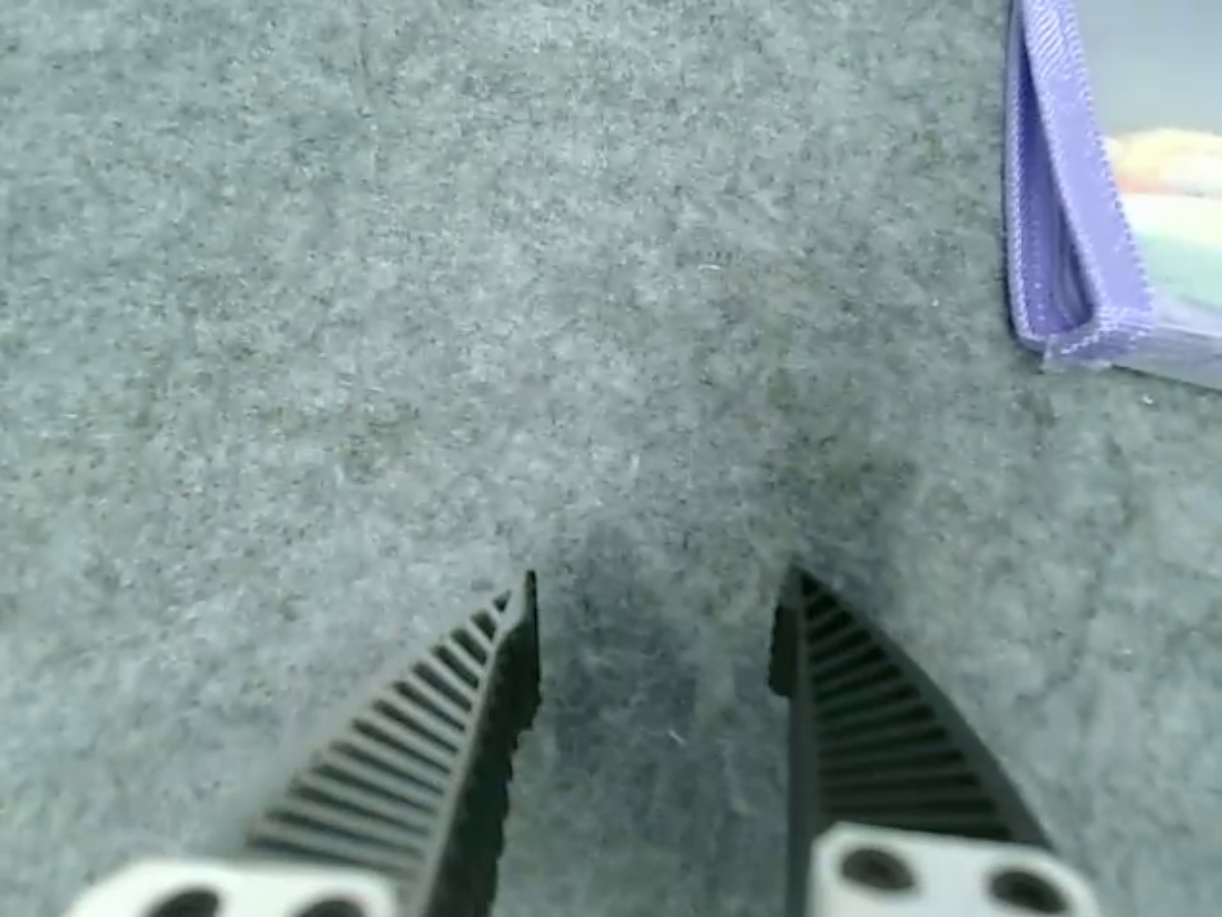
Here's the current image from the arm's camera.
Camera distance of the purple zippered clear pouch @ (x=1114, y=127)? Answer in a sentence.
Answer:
The purple zippered clear pouch @ (x=1114, y=127) has a depth from the camera of 20.2 cm.
